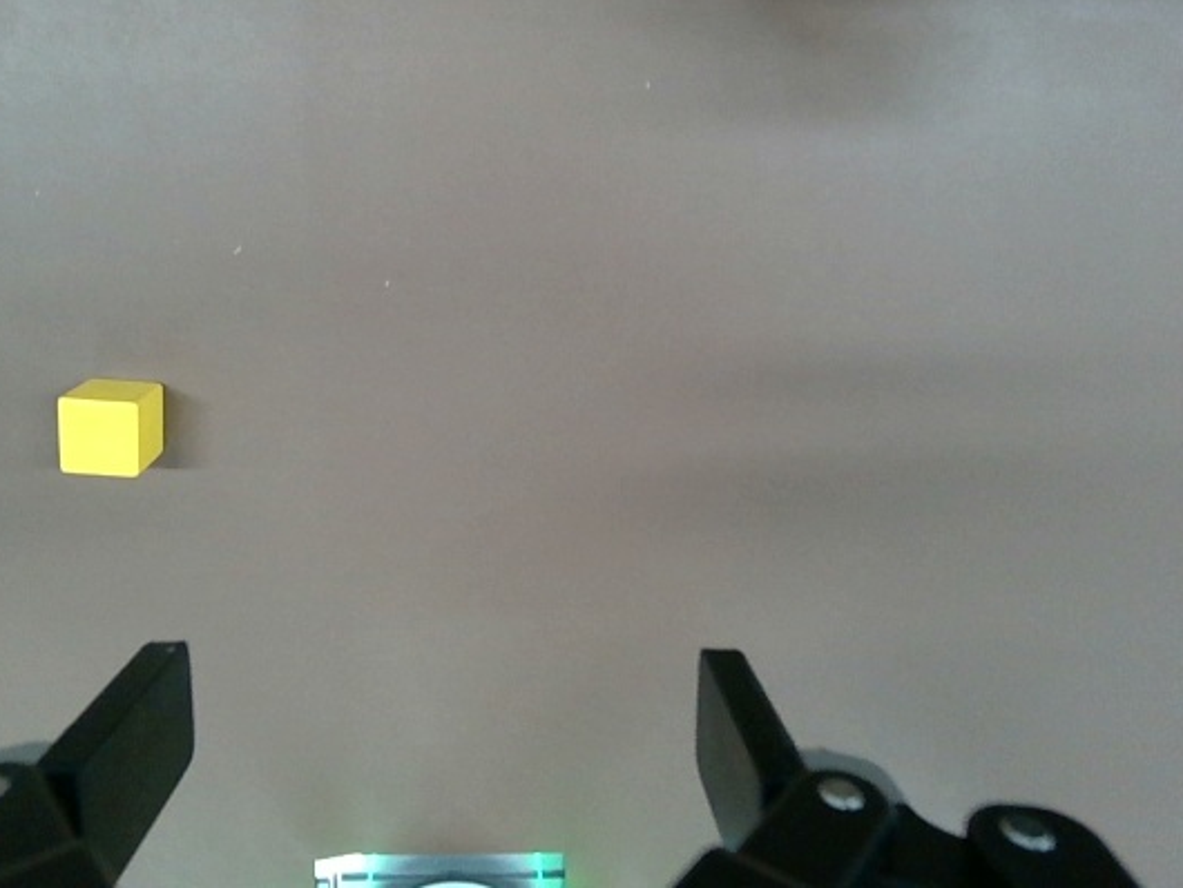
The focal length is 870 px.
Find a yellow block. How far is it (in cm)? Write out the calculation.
Location: (110, 418)
Opposite edges: (111, 380), (111, 476)
Size in the image = 476 − 380 = 96 px
Physical size ≈ 6.5 cm
Distance from the camera = focal length × physical size / size in the image = 870 × 6.5 / 96 = 58.9 cm
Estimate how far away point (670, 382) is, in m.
0.593
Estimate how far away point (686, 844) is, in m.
0.680
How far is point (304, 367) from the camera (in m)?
0.582
